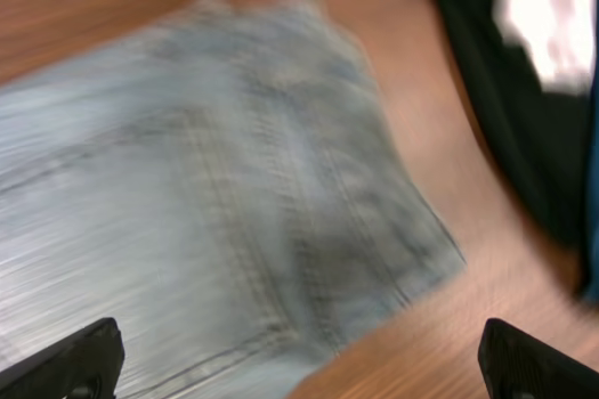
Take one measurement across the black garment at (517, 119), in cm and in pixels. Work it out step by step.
True size ≈ 7.2 cm
Edges: (484, 134), (571, 95)
Size in pixels = sqrt((571 - 484)^2 + (134 - 95)^2) = 95 px
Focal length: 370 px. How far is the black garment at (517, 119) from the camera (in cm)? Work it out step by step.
Depth = focal length * true size / size in pixels = 370 * 7.2 / 95 = 28.0 cm
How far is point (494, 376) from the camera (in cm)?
8.8
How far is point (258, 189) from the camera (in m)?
0.243
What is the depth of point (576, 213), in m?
0.302
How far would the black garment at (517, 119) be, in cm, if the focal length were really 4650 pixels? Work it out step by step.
Depth = focal length * true size / size in pixels = 4650 * 7.2 / 95 = 352.4 cm
